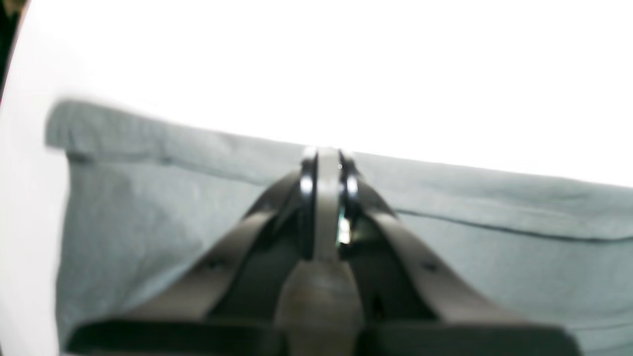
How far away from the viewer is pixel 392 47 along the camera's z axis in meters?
0.177

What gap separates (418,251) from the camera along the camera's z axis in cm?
7.0

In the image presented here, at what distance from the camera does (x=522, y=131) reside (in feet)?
0.529

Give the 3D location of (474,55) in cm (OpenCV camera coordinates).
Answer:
(9.6, -7.9, 16.9)

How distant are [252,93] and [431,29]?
0.415 ft

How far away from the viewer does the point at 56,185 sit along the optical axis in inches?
8.02

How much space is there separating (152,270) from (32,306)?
0.106 m

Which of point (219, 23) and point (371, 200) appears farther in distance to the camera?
point (219, 23)

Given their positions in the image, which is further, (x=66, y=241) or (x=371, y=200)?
(x=66, y=241)

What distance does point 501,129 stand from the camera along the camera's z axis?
163 millimetres

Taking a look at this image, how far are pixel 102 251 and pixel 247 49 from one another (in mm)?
178

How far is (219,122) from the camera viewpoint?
188mm

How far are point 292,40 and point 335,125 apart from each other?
70mm

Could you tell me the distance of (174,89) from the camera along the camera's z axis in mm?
195

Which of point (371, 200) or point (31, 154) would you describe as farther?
point (31, 154)

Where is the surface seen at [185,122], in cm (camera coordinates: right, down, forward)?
(-9.7, -4.2, 19.1)

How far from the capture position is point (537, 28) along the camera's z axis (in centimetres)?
16.4

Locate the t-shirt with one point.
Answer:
(149,208)
